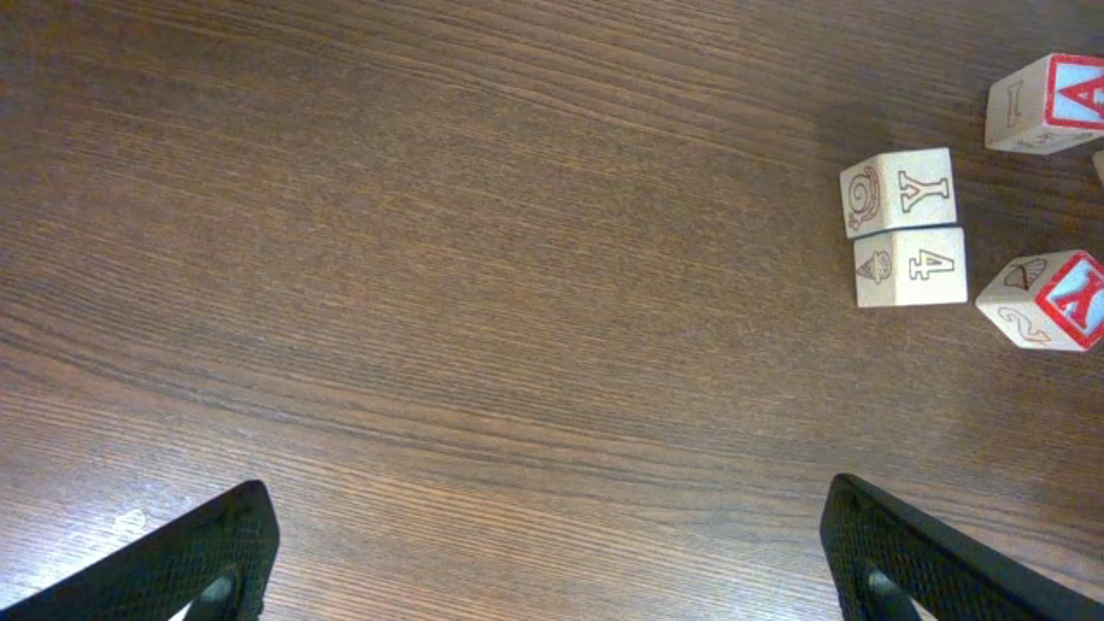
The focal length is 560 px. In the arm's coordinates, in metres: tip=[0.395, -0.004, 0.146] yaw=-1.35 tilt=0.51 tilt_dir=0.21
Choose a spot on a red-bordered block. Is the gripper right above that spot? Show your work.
Red-bordered block: pixel (1075, 83)
Going straight down, the gripper lands at: (548, 406)
Offset right in the image: about 0.211 m
Offset up in the image: about 0.135 m
Image right, in the arm's axes = (cos(yaw), sin(yaw)) = (cos(-1.35), sin(-1.35)) = (0.219, -0.976)
Image up, in the arm's axes = (-sin(yaw), cos(yaw)) = (0.976, 0.219)
Move = offset right * image right + offset up * image up = 0.211 * (0.219, -0.976) + 0.135 * (0.976, 0.219) = (0.178, -0.176) m
New position = tip + move = (0.395, -0.004) + (0.178, -0.176) = (0.573, -0.180) m
Length of the move = sqrt(0.178^2 + (-0.176)^2) = 0.250 m
Lined up (within 0.02 m)? 0.250 >= 0.02, so no
